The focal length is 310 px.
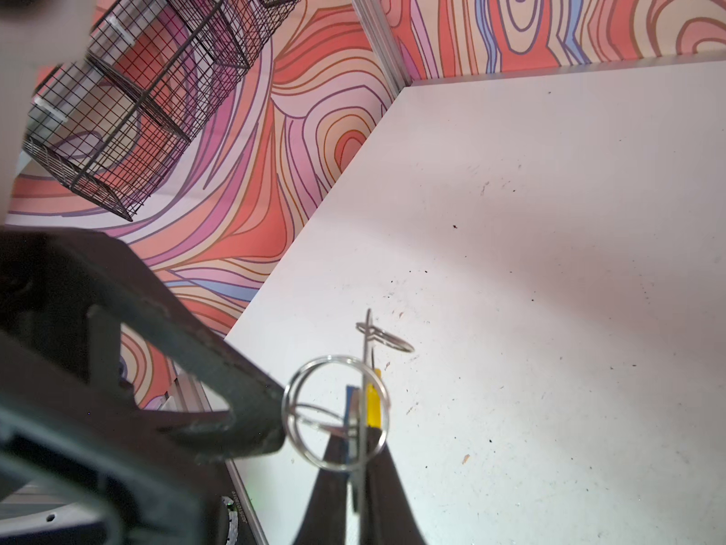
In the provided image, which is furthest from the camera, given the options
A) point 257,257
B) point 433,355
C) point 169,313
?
point 257,257

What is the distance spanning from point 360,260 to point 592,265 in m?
0.294

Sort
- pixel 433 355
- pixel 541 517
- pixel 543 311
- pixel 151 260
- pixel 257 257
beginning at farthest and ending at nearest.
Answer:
pixel 257 257 > pixel 151 260 > pixel 433 355 > pixel 543 311 > pixel 541 517

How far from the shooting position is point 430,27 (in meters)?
0.577

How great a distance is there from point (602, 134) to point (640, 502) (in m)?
0.361

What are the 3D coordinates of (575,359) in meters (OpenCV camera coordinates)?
(0.195, 0.075, 0.289)

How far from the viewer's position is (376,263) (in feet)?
1.544

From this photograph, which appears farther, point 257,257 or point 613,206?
point 257,257

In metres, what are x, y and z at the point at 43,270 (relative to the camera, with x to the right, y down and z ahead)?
(-0.087, 0.000, 0.079)

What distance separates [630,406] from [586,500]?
77 millimetres

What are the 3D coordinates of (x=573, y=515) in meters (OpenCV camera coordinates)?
(0.162, 0.175, 0.242)

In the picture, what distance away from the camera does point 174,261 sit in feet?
1.755

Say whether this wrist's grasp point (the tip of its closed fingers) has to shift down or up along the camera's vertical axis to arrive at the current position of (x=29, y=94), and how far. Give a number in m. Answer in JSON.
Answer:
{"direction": "up", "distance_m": 0.094}

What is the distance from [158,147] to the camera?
45.6cm

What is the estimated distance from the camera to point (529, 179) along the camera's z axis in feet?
1.331

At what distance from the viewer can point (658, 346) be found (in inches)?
10.44

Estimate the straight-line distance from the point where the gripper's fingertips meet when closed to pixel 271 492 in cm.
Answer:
36.8

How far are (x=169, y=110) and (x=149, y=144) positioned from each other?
5.7 centimetres

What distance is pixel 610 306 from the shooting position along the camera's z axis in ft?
0.968

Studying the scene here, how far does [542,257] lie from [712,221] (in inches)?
5.22

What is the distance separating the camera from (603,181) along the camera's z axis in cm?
35.6

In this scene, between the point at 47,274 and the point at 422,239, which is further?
the point at 422,239

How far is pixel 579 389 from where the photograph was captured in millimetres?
277

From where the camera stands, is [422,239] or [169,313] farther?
[422,239]

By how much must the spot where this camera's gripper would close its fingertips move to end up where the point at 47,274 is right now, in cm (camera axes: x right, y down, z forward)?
(-8.1, -5.0, -1.5)

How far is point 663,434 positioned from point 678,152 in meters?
0.267

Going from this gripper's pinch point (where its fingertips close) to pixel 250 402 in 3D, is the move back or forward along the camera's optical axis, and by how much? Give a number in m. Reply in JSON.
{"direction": "back", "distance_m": 0.020}
